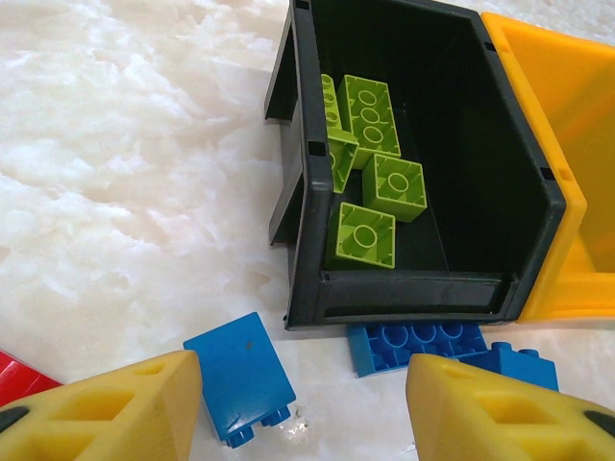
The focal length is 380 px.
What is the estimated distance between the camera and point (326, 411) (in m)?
0.177

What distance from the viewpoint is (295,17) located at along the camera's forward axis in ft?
0.588

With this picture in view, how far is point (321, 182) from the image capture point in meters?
0.137

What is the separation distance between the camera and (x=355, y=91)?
25.1 centimetres

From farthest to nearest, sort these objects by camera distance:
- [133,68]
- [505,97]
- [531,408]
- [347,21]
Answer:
[133,68] → [347,21] → [505,97] → [531,408]

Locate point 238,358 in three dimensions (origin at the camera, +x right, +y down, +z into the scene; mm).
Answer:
(-24, 49, 147)

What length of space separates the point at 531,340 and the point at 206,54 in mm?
282

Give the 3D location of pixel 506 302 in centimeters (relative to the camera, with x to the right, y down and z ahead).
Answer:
(10.0, 3.3, 18.2)

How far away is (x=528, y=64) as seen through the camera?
0.834 feet

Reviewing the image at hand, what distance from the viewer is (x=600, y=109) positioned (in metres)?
0.265

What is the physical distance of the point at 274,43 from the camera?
0.287 metres

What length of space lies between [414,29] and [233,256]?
6.81 inches

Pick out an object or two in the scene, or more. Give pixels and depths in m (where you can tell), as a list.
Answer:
- orange bin (548, 115)
- flat blue lego (423, 346): 0.185 m
- black bin (308, 192): 0.138 m

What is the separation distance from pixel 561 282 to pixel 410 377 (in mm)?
145

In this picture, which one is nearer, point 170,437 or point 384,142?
point 170,437

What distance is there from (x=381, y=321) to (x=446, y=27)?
181 millimetres

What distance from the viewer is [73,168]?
0.199 m

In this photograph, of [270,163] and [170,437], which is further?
[270,163]
